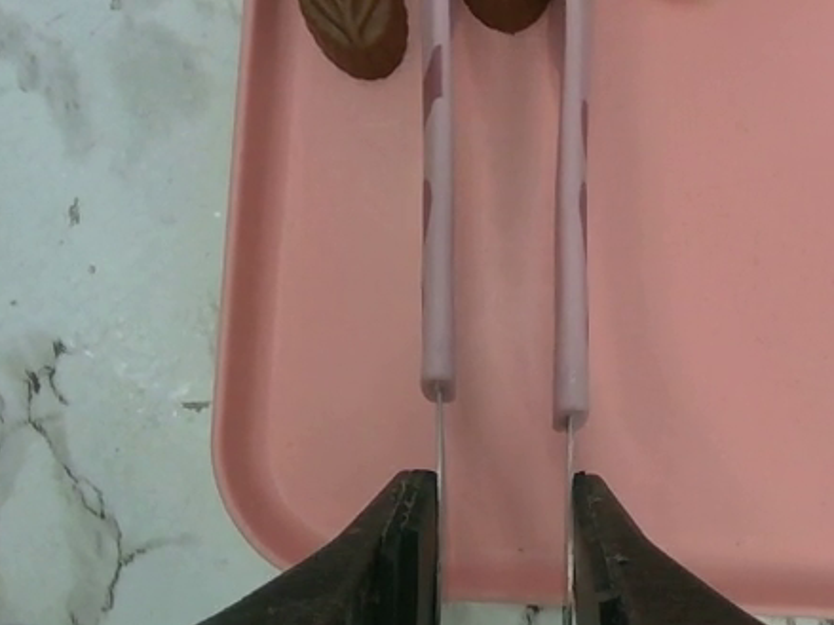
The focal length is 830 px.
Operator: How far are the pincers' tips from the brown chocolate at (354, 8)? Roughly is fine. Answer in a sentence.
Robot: The distance separating the brown chocolate at (354, 8) from the fingertips is 12 centimetres.
